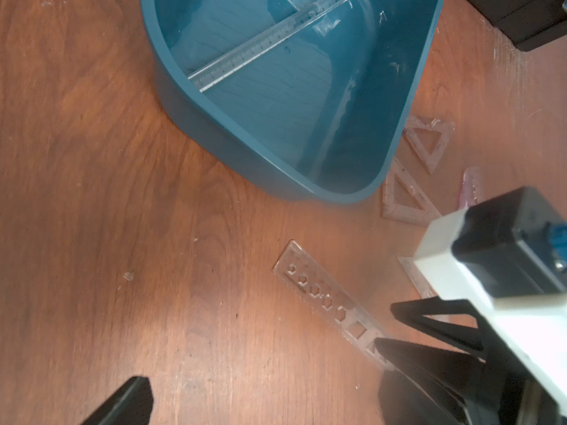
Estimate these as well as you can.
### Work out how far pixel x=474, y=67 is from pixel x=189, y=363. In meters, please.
0.479 m

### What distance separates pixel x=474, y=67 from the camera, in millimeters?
391 mm

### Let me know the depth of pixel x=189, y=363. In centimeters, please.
17.0 cm

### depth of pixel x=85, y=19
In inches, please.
6.3 in

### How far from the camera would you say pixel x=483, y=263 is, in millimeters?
127 mm

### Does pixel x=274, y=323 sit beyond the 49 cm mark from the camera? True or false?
false

